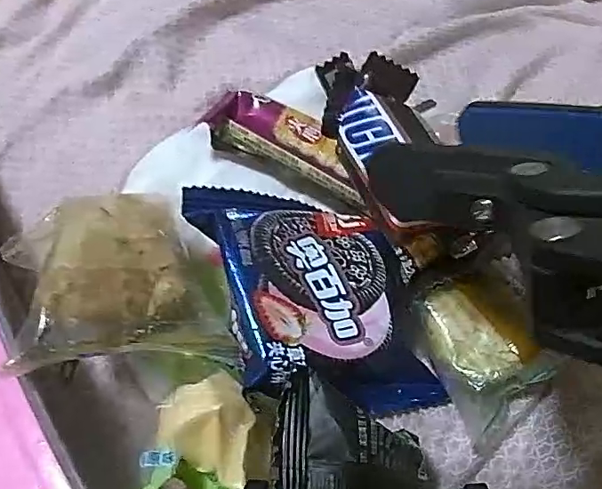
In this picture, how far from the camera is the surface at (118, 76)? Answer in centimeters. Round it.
The surface at (118, 76) sits about 22 centimeters away.
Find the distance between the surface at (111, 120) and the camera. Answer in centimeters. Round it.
Looks like 21 centimeters.
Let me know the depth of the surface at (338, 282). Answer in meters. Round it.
About 0.16 meters from the camera.
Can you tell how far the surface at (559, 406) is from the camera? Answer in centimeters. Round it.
The surface at (559, 406) sits about 15 centimeters away.
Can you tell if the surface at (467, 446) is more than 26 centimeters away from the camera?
no
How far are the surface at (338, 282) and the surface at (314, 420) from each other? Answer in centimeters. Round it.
My estimate is 5 centimeters.
